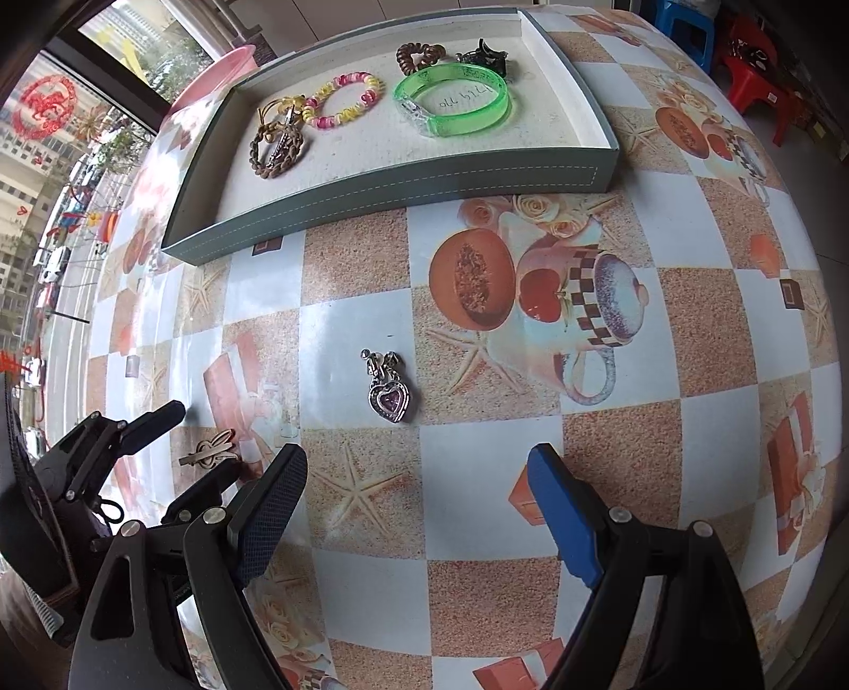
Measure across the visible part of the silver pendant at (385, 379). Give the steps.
Actual span ≈ 3.1 cm
Opposite edges: (381, 355), (394, 423)
Apparent span = √((394 - 381)² + (423 - 355)²) = 69 px
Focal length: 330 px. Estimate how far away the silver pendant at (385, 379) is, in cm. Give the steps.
Distance = focal length · actual span / apparent span = 330 · 3.1 / 69 = 14.8 cm
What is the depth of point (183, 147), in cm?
25.4
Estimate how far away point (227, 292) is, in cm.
19.1
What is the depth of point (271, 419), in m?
0.17
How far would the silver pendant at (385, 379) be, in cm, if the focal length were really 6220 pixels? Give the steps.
Distance = focal length · actual span / apparent span = 6220 · 3.1 / 69 = 279.4 cm
